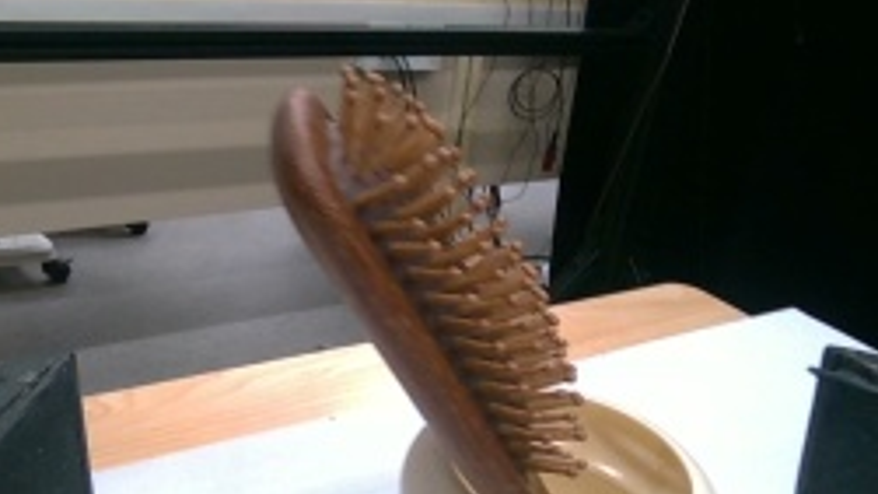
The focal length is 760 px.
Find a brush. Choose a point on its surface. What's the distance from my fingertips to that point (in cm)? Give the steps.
Where the fingertips would meet: pixel (426, 383), depth ≈ 11.4 cm
Brush: pixel (425, 264), depth ≈ 16.6 cm
Forward = object depth - fingertip depth = 16.6 - 11.4 = 5.2 cm
Right of the fingertips ≈ 0.4 cm
Down from the fingertips ≈ -2.2 cm
Straight-line distance = √(forward² + right² + down²) = √(5.2² + 0.4² + (-2.2)²) = 5.7 cm
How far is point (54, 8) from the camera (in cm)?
113.1
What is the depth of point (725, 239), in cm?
154.3
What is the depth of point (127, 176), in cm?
136.0
